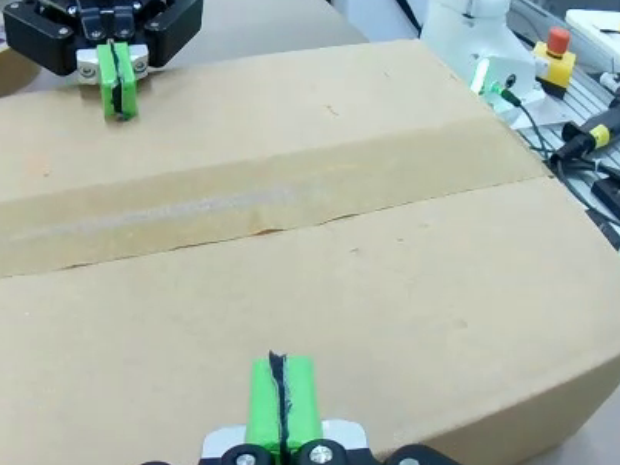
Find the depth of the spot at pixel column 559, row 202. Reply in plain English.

From the lens, the spot at pixel column 559, row 202 is about 23.1 cm away.

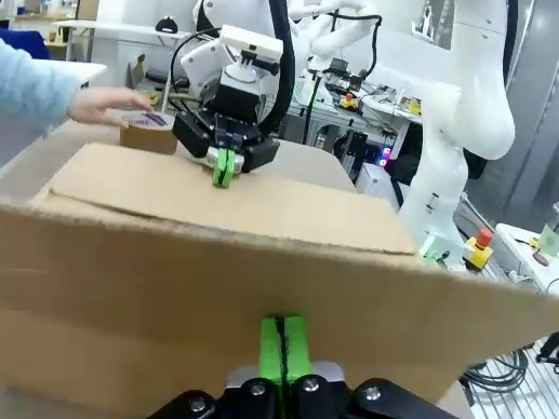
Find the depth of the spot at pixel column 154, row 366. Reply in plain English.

From the lens, the spot at pixel column 154, row 366 is about 19.8 cm away.

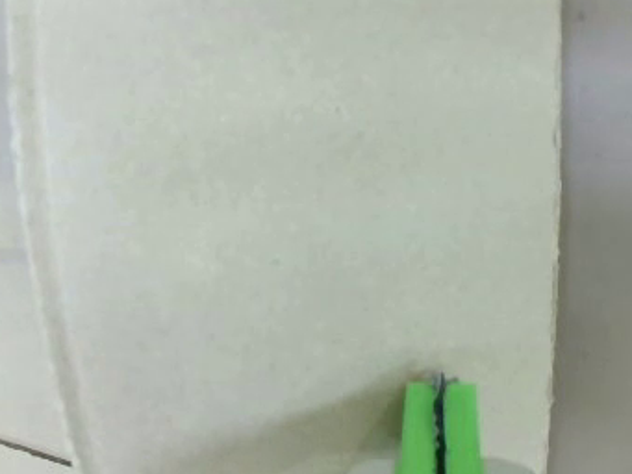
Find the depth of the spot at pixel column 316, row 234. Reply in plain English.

From the lens, the spot at pixel column 316, row 234 is about 12.8 cm away.

